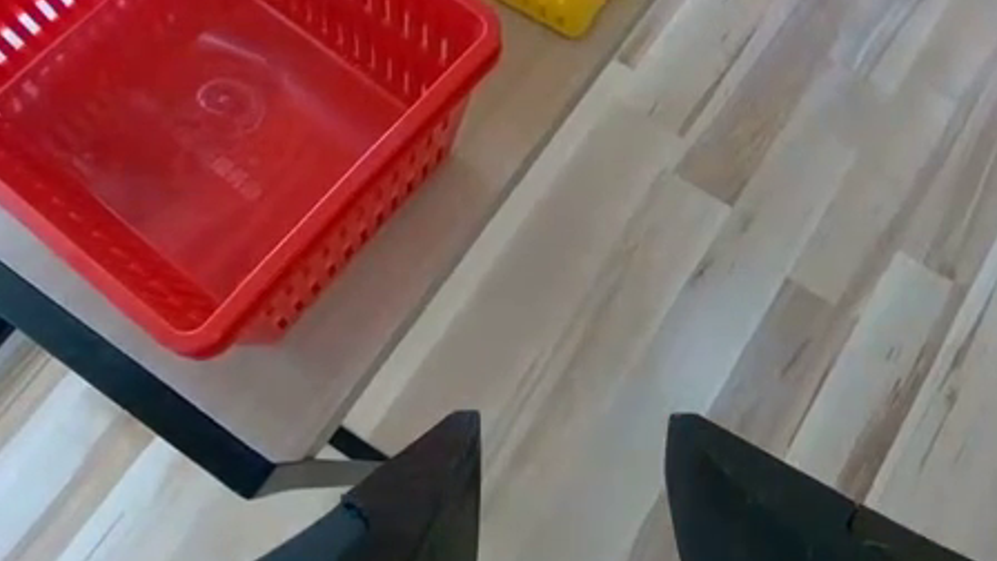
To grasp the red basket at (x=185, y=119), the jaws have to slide left.
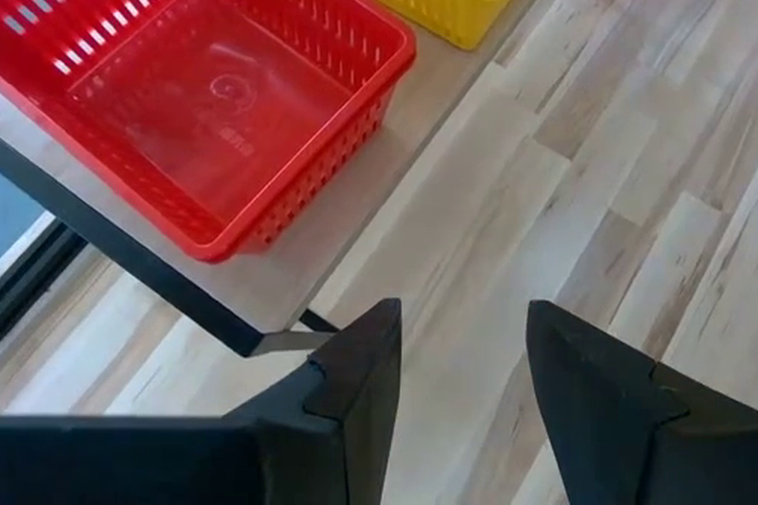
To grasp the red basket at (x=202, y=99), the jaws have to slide left.
